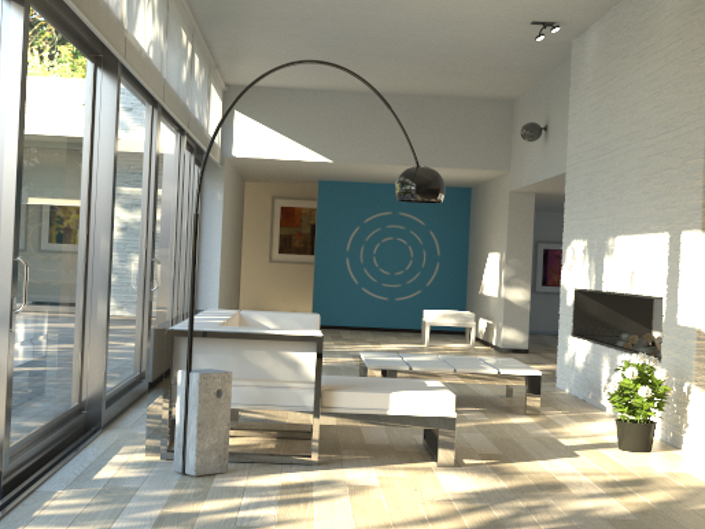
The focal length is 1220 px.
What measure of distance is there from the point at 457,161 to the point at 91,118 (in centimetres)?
830

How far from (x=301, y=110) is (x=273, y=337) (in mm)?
8838

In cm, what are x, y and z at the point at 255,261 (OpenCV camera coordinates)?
(-173, -6, 2181)

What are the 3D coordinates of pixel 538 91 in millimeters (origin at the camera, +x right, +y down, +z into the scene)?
(2004, -1869, 13051)

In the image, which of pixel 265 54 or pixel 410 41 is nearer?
pixel 410 41

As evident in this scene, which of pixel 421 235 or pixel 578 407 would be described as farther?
pixel 421 235

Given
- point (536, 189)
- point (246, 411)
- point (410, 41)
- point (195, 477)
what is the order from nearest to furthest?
point (195, 477)
point (246, 411)
point (410, 41)
point (536, 189)

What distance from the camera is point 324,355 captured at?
13.0 m

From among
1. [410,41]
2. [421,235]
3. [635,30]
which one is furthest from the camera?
[421,235]

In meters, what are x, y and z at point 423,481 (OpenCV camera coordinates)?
(0.33, 1.02, 5.70)

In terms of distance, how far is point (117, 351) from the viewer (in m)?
7.60

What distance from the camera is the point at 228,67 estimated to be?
13184mm

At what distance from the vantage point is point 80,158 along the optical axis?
258 inches

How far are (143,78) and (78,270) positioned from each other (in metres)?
1.59

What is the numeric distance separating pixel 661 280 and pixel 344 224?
10607mm

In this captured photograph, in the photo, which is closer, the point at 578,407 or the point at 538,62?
the point at 578,407

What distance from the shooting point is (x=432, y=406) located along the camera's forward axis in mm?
6129

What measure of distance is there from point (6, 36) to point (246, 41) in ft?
21.9

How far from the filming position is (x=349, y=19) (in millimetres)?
10239

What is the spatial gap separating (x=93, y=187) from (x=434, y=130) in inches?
324

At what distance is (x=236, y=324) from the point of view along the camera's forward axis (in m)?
7.75

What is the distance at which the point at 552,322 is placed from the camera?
19.2 metres

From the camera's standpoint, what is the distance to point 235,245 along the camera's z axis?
17.4 m
